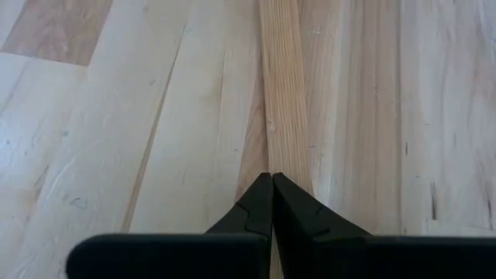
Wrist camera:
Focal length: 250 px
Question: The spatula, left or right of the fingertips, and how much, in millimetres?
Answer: Best guess: 5 mm to the right.

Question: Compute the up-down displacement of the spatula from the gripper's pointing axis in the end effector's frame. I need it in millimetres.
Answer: Jog 26 mm up.

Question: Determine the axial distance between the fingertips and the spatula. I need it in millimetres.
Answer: Around 16 mm to go.

